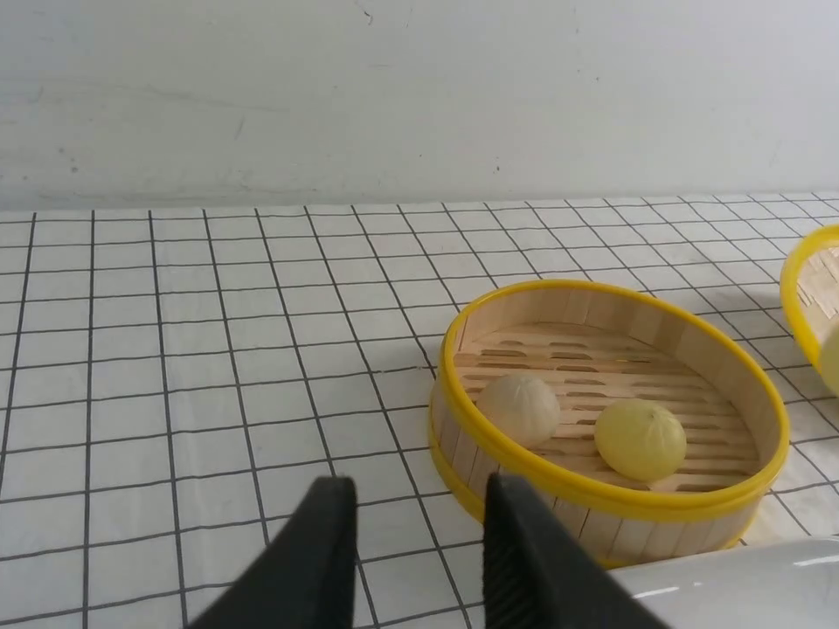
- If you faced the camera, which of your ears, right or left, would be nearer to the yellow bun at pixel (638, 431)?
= left
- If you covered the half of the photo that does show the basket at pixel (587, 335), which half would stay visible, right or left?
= left
